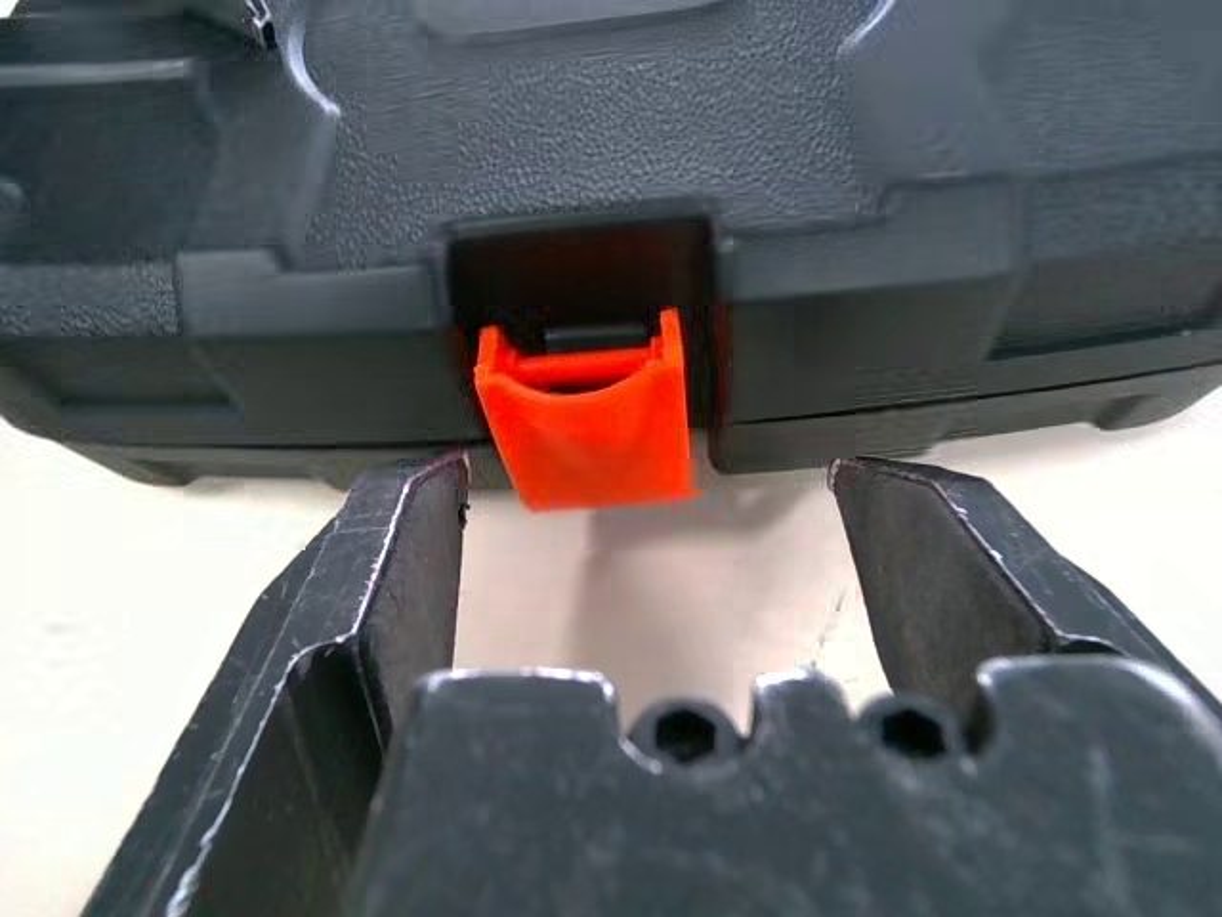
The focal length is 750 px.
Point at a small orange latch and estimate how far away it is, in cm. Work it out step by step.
Position in the image: (587, 428)
Endpoints: (486, 421), (684, 403)
Apparent size = sqrt((684 - 486)^2 + (421 - 403)^2) = 199 px
Physical size: about 2.7 cm
Depth = focal length * physical size / apparent size = 750 * 2.7 / 199 = 10.2 cm
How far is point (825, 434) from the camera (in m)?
0.12
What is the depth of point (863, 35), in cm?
10.7
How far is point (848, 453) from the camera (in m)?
0.13
